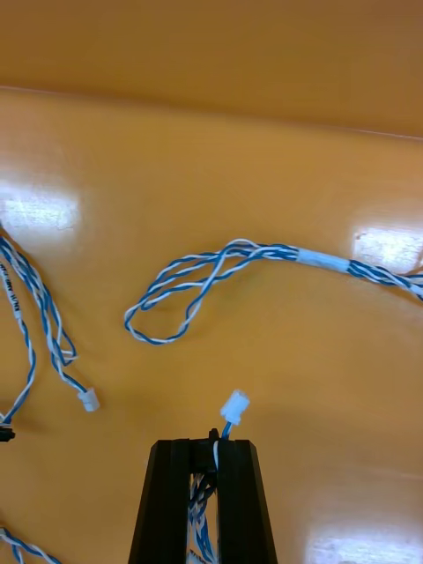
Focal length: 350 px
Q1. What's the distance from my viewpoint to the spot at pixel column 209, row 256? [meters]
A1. Approximately 0.132 meters.

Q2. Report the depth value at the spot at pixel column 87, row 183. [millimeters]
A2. The camera is 135 millimeters from the spot at pixel column 87, row 183.

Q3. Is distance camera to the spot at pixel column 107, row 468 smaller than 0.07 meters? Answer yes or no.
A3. No.

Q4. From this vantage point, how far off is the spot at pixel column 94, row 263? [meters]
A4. The camera is 0.137 meters from the spot at pixel column 94, row 263.

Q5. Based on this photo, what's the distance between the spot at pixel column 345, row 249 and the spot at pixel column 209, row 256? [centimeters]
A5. 5.3 centimeters

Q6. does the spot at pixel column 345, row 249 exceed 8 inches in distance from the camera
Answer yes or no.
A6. No.

